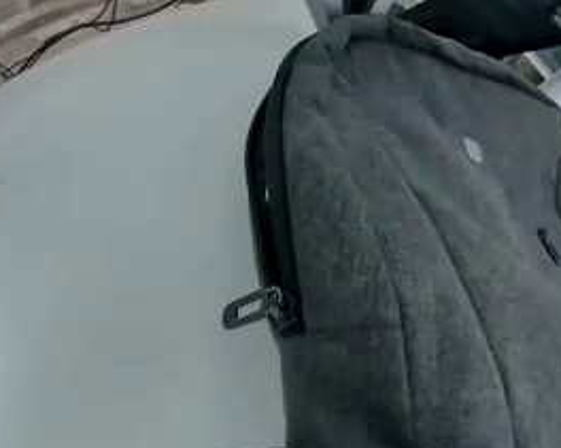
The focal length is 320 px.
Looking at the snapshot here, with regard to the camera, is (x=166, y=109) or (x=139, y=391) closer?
(x=139, y=391)

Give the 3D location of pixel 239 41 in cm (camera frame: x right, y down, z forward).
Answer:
(-3.4, -13.7, 23.7)

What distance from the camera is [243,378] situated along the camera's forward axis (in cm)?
13.4

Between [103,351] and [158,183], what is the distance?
0.274 feet

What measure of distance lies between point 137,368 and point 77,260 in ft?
0.178

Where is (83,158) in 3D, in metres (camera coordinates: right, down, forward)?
(-0.099, -0.035, 0.158)

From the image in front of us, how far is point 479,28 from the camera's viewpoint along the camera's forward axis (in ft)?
2.423

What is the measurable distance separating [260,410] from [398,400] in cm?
6.9

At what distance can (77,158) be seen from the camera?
0.157 metres

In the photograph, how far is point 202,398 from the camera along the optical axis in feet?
0.412

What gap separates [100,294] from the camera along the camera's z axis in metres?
0.134

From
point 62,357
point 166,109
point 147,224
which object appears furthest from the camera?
point 166,109

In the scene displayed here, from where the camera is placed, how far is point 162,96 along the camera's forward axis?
19.1 cm

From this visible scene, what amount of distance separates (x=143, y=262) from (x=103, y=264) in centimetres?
1.8

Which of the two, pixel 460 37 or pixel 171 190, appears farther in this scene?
pixel 460 37

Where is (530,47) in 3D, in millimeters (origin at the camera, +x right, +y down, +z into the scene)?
(696, -572, 745)

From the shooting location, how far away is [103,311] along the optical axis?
0.132 meters

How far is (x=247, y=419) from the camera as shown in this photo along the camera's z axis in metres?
0.126

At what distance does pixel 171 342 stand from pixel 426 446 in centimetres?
11.1

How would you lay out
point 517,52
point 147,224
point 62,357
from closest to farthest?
point 62,357
point 147,224
point 517,52

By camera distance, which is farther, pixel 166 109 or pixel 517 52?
pixel 517 52

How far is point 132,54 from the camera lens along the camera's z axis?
0.662 ft

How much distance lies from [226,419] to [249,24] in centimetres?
27.7
